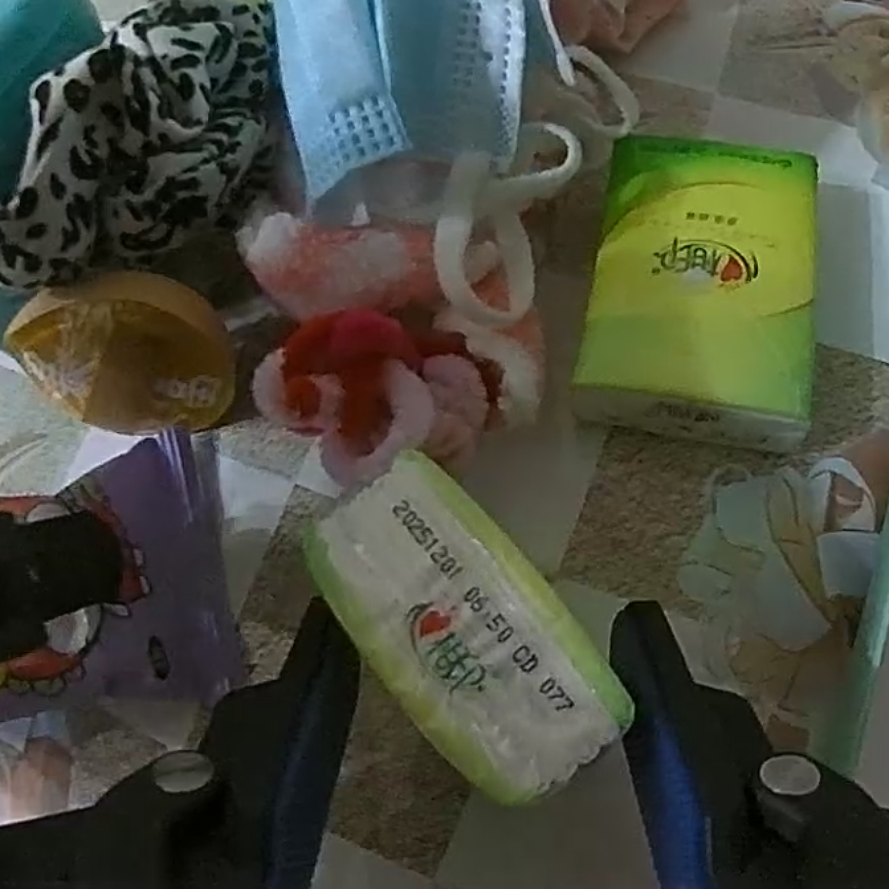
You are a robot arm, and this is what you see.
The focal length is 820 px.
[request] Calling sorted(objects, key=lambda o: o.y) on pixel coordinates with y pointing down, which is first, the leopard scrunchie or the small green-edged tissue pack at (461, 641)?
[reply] The leopard scrunchie.
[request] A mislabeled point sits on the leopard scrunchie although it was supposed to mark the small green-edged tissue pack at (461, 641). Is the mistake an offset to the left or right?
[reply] Left.
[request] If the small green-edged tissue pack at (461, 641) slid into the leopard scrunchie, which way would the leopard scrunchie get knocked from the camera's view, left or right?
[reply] Left.
